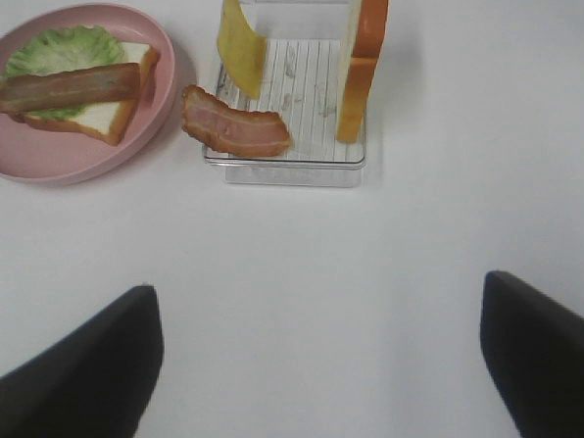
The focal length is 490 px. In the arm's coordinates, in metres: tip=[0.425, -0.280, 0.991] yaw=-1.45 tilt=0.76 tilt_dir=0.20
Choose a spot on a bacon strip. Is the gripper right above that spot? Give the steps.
Bacon strip: at (240, 133)
Spot straight below the gripper: (331, 361)
Offset right in the image ≈ -0.075 m
Offset up in the image ≈ 0.185 m
Image right, in the arm's axes = (cos(yaw), sin(yaw)) = (cos(-1.45), sin(-1.45)) = (0.121, -0.993)
Image up, in the arm's axes = (-sin(yaw), cos(yaw)) = (0.993, 0.121)
Move = offset right × image right + offset up × image up = -0.075 × (0.121, -0.993) + 0.185 × (0.993, 0.121) = (0.175, 0.097) m
Goal = tip + move = (0.425, -0.280) + (0.175, 0.097) = (0.600, -0.183) m
Distance to move = √(0.175² + 0.097²) = 0.200 m
Lined up (within 0.02 m)? 0.200 ≥ 0.02, so no
